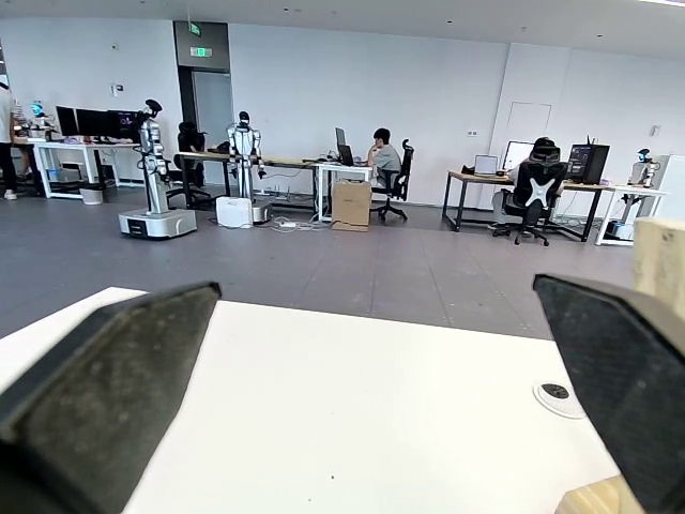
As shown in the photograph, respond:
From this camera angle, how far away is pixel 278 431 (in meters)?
0.317

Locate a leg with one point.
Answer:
[658,252]

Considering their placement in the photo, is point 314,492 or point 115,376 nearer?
point 115,376

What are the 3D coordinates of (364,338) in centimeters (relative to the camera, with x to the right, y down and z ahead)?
(0.3, 9.7, 47.9)

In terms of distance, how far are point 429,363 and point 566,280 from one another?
0.376 meters

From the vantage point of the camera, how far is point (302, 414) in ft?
1.111

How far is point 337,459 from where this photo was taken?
29.4 centimetres

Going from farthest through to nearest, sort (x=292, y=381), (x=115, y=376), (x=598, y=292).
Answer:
(x=292, y=381) > (x=598, y=292) > (x=115, y=376)

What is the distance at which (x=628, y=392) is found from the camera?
61mm

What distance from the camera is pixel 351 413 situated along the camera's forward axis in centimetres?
34.6

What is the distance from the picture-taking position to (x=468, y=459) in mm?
304

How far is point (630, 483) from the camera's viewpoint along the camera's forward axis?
6.4 cm

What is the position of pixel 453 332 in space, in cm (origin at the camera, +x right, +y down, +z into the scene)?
(14.5, 9.4, 51.7)

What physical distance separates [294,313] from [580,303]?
0.489 m

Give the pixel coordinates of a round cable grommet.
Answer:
(558, 391)

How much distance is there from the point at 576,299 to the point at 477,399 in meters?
0.344

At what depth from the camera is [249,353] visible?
16.80 inches

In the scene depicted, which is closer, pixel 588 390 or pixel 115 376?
pixel 115 376

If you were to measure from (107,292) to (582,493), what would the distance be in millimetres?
707
